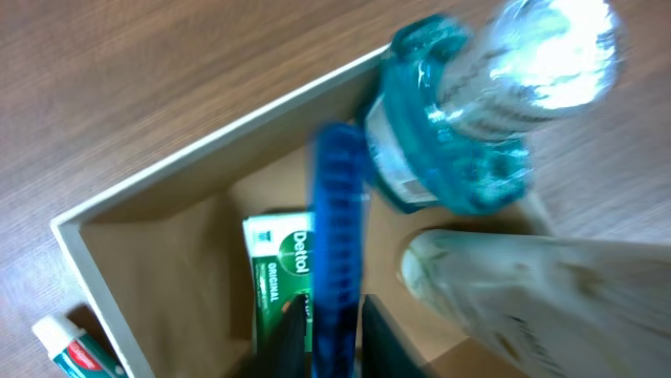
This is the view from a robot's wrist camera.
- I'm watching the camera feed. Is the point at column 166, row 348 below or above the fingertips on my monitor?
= Below.
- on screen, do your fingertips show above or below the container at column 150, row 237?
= Below.
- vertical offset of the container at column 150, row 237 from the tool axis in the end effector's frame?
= Down by 4.7cm.
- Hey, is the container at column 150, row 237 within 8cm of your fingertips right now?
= No.
